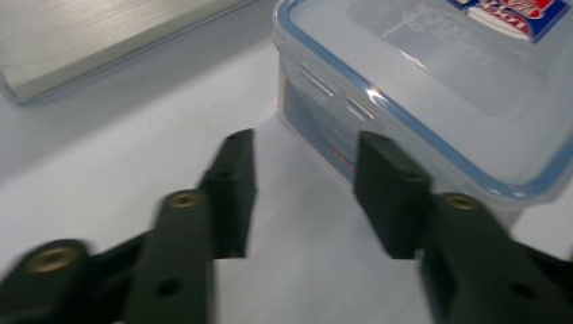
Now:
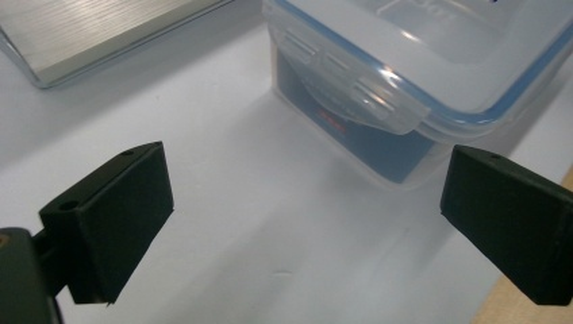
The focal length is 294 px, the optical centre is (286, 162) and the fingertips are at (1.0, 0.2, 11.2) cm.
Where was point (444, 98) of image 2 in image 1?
[480, 161]
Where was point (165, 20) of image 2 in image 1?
[160, 31]
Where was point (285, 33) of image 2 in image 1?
[299, 67]
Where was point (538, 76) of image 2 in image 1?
out of view
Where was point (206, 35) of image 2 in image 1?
[205, 48]
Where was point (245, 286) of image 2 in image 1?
out of view
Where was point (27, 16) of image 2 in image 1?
[5, 20]
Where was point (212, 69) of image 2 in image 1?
[211, 88]
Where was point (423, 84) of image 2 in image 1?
[456, 142]
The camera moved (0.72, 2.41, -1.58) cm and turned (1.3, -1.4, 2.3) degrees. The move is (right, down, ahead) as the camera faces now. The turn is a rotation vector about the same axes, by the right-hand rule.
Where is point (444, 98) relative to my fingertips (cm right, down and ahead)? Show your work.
In image 1: (480, 161)
Lens distortion: small
Corrected for the turn = (480, 161) rotated by (-1.3, 1.4, -2.3) degrees = (490, 160)
Shift in y = 160 - 98 = 62 px
Pixels from centre = 160 - 162 = -2 px
Depth = (focal length * move down - pixels from centre * move ahead) / shift = (294 * 2.41 - (-2) * (-1.58)) / 62 = (708.54 - 3.16) / 62 = 705.38 / 62 = 11.4 cm
Right of the camera = (x - centre x) * depth / focal length = (444 - 286) * 11.4 / 294 = 6.1 cm
Down from the camera = (y - centre y) * depth / focal length = (98 - 162) * 11.4 / 294 = -2.5 cm
From the fingertips = (right, down, depth) - fingertips = (6.1, -2.5, 11.4) - (1.0, 0.2, 11.2) = (5.1, -2.7, 0.2) cm
Would the fingertips close on that exact spot? no
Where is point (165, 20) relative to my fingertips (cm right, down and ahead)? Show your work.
In image 1: (160, 31)
Lens distortion: small
Corrected for the turn = (160, 31) rotated by (-1.3, 1.4, -2.3) degrees = (165, 45)
Shift in y = 45 - 20 = 25 px
Pixels from centre = 45 - 162 = -117 px
Depth = (focal length * move down - pixels from centre * move ahead) / shift = (294 * 2.41 - (-117) * (-1.58)) / 25 = (708.54 - 184.86) / 25 = 523.68 / 25 = 20.9 cm
Right of the camera = (x - centre x) * depth / focal length = (165 - 286) * 20.9 / 294 = -8.6 cm
Down from the camera = (y - centre y) * depth / focal length = (20 - 162) * 20.9 / 294 = -10.1 cm
From the fingertips = (right, down, depth) - fingertips = (-8.6, -10.1, 20.9) - (1.0, 0.2, 11.2) = (-9.6, -10.3, 9.7) cm
Would the fingertips close on that exact spot? no
